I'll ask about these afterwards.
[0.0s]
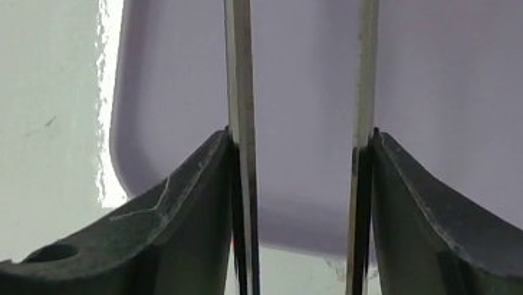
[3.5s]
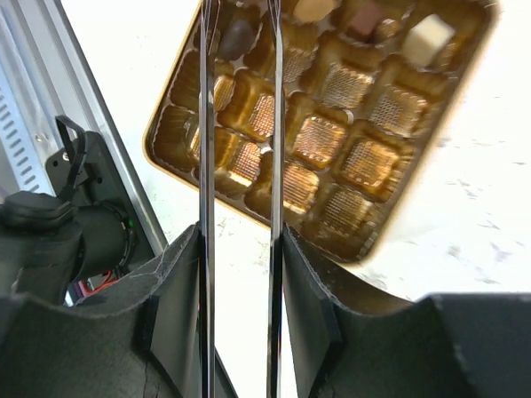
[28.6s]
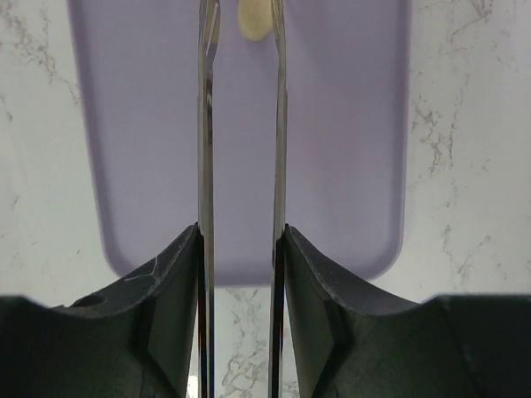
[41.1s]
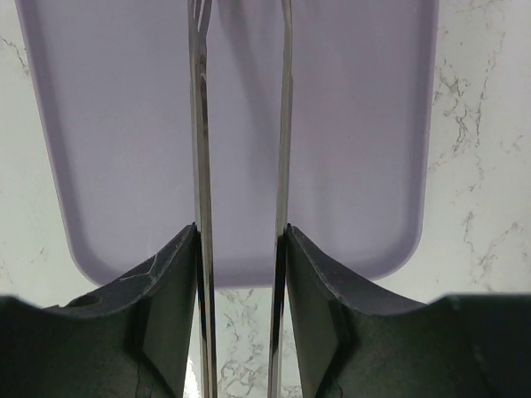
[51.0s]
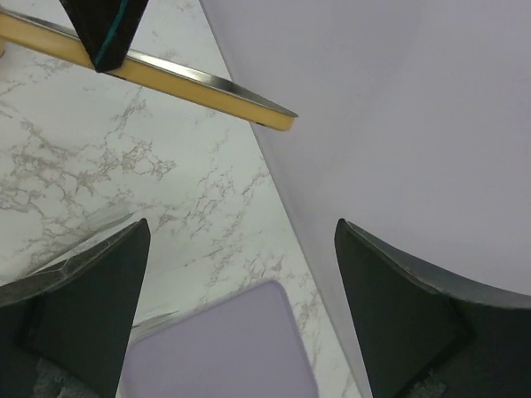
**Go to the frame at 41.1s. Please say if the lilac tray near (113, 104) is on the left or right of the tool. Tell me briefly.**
My answer: left.

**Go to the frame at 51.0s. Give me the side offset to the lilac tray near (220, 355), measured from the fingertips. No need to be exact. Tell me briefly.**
Close to 32 mm left.

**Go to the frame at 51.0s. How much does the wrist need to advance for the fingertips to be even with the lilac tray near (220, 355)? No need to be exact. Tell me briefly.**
Looks like 52 mm.

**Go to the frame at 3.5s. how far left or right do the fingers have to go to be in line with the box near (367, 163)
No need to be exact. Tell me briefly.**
Maybe 93 mm right.

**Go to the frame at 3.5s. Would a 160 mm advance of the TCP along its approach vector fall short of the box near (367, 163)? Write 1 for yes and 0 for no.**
0

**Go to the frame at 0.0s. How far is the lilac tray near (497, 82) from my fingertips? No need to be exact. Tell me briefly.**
Looks like 96 mm.

